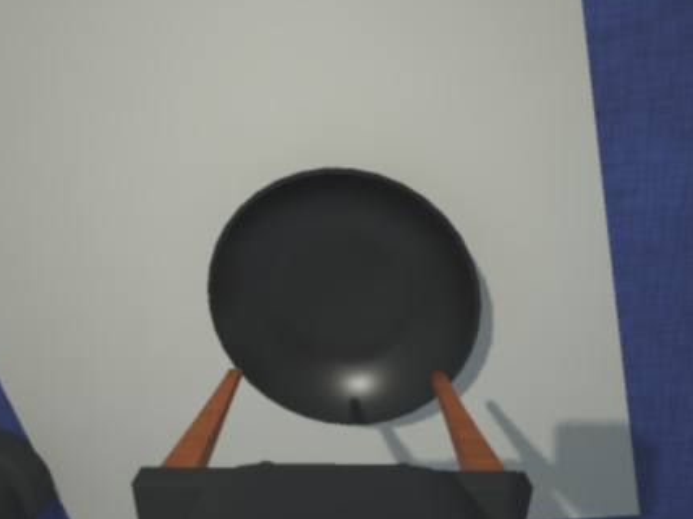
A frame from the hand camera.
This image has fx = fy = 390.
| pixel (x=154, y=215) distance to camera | 25.8 cm |
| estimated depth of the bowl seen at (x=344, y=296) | 25.0 cm |
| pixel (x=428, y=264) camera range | 22.9 cm |
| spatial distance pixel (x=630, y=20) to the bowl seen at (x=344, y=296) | 21.4 cm |
